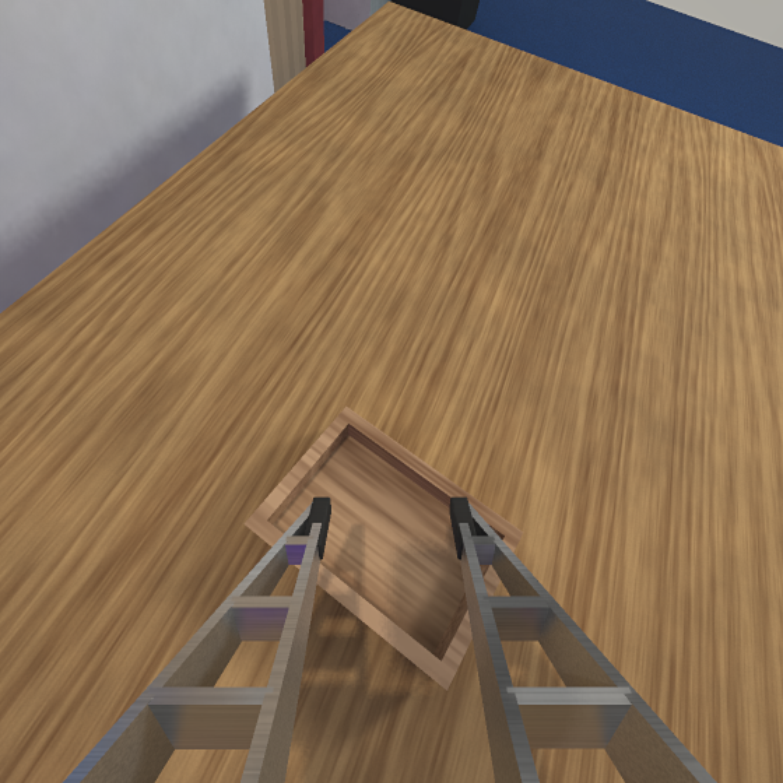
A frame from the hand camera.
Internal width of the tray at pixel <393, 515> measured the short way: 6.7 cm
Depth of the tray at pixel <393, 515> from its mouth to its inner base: 1.8 cm
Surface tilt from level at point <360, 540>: 0°
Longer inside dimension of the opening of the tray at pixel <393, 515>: 10.6 cm
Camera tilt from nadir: 28°
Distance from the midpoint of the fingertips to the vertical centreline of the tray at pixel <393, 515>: 0.9 cm
